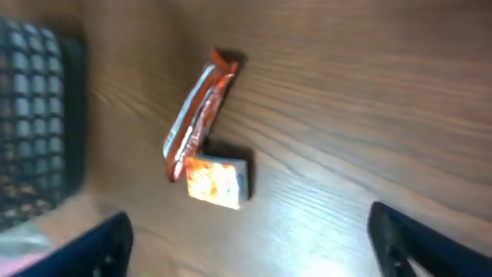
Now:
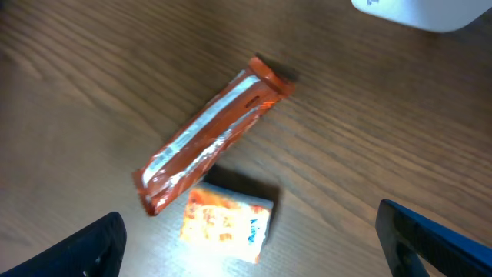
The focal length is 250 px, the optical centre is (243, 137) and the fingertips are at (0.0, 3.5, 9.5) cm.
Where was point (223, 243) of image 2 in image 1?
[213, 196]
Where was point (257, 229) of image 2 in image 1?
[231, 182]
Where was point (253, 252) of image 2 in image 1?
[233, 201]
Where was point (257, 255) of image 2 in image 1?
[237, 203]
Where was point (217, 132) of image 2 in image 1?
[193, 114]
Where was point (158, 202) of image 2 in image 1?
[175, 172]
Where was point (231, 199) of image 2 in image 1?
[209, 162]
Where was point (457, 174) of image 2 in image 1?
[397, 106]
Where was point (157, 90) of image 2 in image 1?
[165, 94]
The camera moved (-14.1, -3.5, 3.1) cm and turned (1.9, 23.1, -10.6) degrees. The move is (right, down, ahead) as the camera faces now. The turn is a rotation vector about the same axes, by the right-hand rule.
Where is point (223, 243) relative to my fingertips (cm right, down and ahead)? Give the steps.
In image 1: (213, 196)
Lens distortion: small
Without the rotation = (213, 196) rotated by (-1.9, -23.1, 10.6) degrees = (85, 197)
Parallax in x = 85 − 223 = -138 px
Pixels from centre = 85 − 243 = -158 px
Depth = (focal length × move right − pixels from centre × move ahead) ÷ parallax = (250 × (-14.1) − (-158) × 3.1) ÷ (-138) = (-3525 − (-489.8)) ÷ (-138) = -3035.2 ÷ (-138) = 22.0 cm
Right of the camera = (x − centre x) × depth ÷ focal length = (223 − 243) × 22.0 ÷ 250 = -1.8 cm
Down from the camera = (y − centre y) × depth ÷ focal length = (243 − 137) × 22.0 ÷ 250 = 9.3 cm
From the fingertips = (right, down, depth) − fingertips = (-1.8, 9.3, 22.0) − (0.0, 3.5, 9.5) = (-1.8, 5.8, 12.5) cm
Between the fingers? no
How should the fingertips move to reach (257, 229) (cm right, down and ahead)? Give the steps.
In image 1: (231, 182)
Lens distortion: small
Without the rotation = (231, 182) rotated by (-1.9, -23.1, 10.6) degrees = (111, 183)
Parallax in x = 111 − 257 = -146 px
Pixels from centre = 111 − 243 = -132 px
Depth = (focal length × move right − pixels from centre × move ahead) ÷ parallax = (250 × (-14.1) − (-132) × 3.1) ÷ (-146) = (-3525 − (-409.2)) ÷ (-146) = -3115.8 ÷ (-146) = 21.3 cm
Right of the camera = (x − centre x) × depth ÷ focal length = (257 − 243) × 21.3 ÷ 250 = 1.2 cm
Down from the camera = (y − centre y) × depth ÷ focal length = (229 − 137) × 21.3 ÷ 250 = 7.8 cm
From the fingertips = (right, down, depth) − fingertips = (1.2, 7.8, 21.3) − (0.0, 3.5, 9.5) = (1.2, 4.3, 11.8) cm
Between the fingers? no
